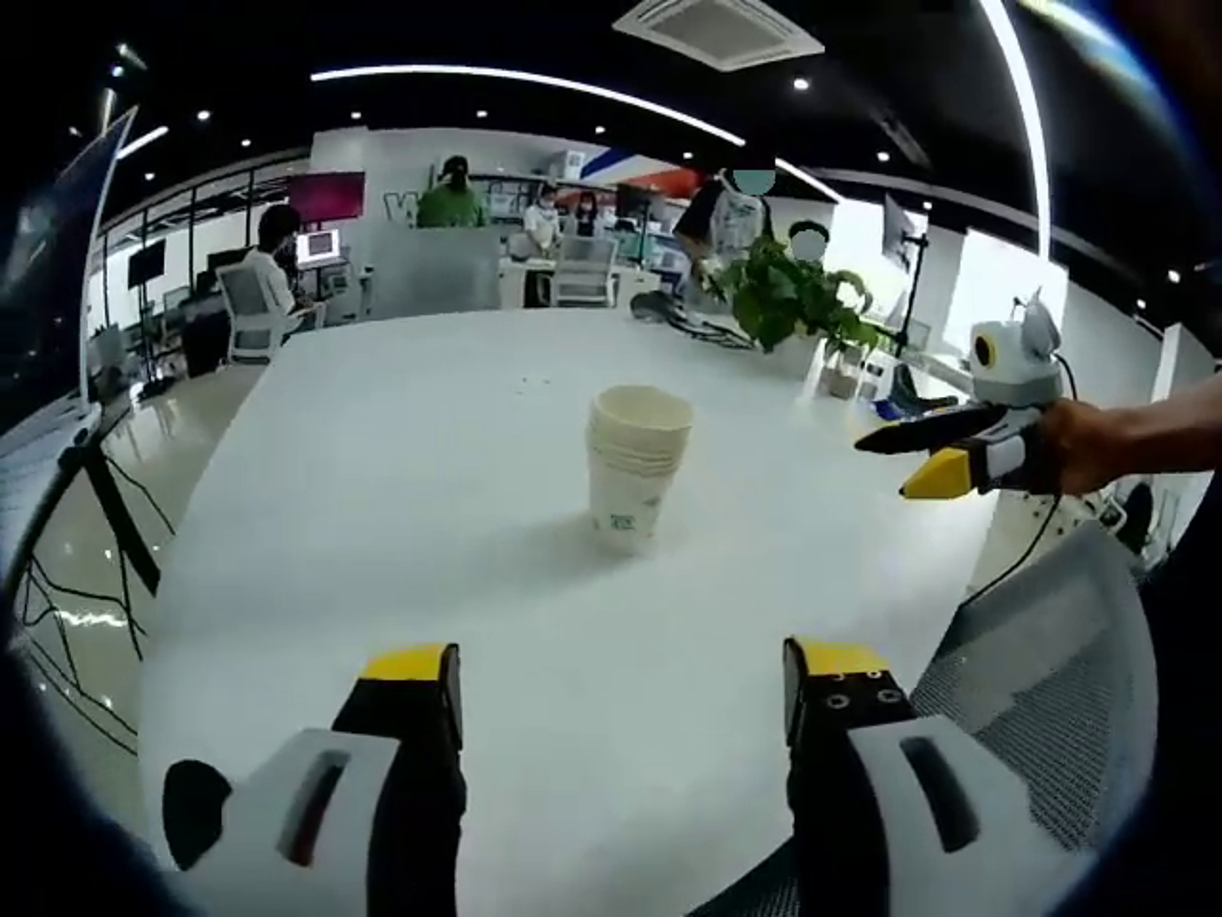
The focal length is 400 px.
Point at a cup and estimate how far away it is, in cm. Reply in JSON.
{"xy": [638, 428], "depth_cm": 25.0}
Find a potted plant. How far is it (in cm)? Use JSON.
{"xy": [783, 297], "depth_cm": 72.3}
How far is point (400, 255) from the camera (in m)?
1.033
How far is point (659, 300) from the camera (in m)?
1.147
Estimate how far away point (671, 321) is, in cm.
114.3
